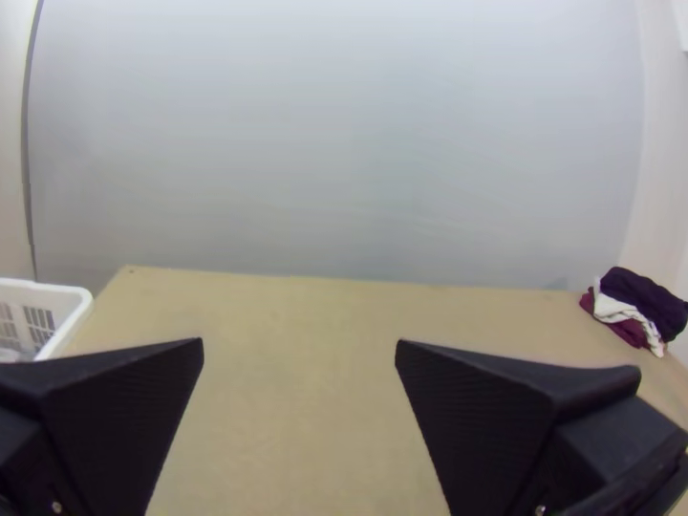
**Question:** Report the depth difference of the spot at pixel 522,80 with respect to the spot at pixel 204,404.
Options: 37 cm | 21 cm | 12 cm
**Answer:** 37 cm

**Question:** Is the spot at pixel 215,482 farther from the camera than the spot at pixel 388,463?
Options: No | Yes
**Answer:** No

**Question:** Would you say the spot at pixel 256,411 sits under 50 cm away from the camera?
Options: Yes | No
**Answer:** Yes

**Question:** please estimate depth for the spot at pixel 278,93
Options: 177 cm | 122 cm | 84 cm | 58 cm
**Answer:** 58 cm

